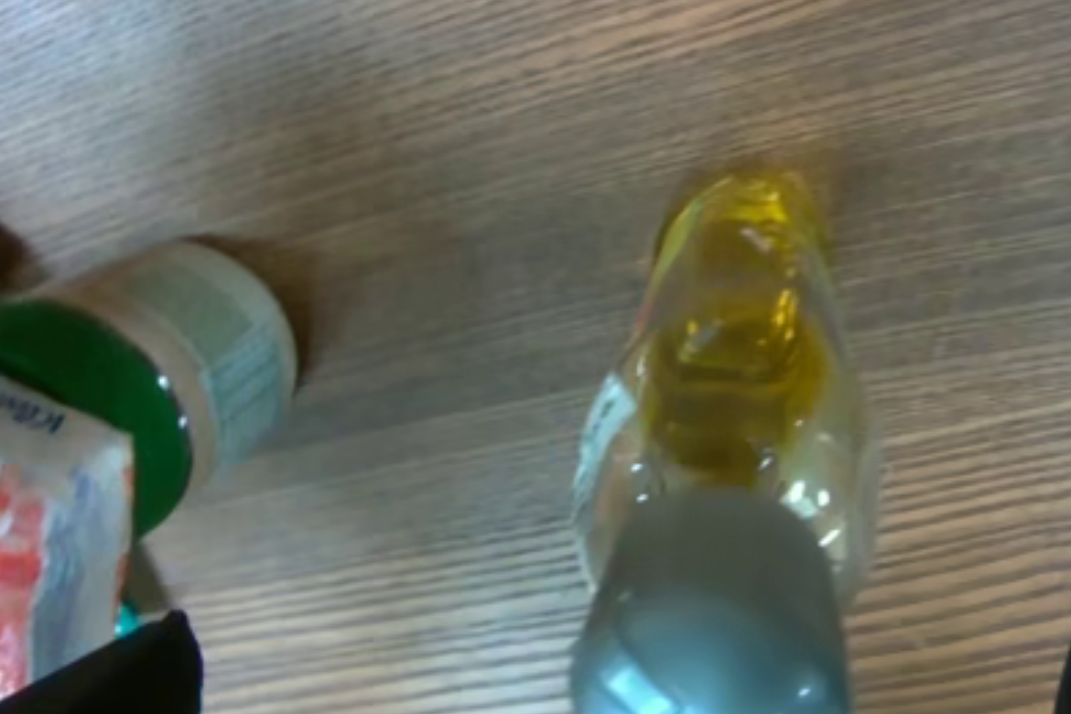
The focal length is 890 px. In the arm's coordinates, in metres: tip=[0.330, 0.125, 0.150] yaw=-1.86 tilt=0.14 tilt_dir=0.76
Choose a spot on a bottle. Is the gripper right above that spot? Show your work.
Bottle: pixel (731, 465)
Going straight down, the gripper lands at: (625, 668)
Offset right in the picture ≈ 0.009 m
Offset up in the picture ≈ 0.011 m
Picture right, in the arm's axes = (cos(yaw), sin(yaw)) = (cos(-1.86), sin(-1.86)) = (-0.285, -0.958)
Picture up, in the arm's axes = (-sin(yaw), cos(yaw)) = (0.958, -0.285)
Move = offset right × picture right + offset up × picture up = 0.009 × (-0.285, -0.958) + 0.011 × (0.958, -0.285) = (0.008, -0.012) m
New position = tip + move = (0.330, 0.125) + (0.008, -0.012) = (0.338, 0.113) m
Distance to move = √(0.008² + (-0.012)²) = 0.014 m
Lined up (within 0.02 m)? 0.014 < 0.02, so yes
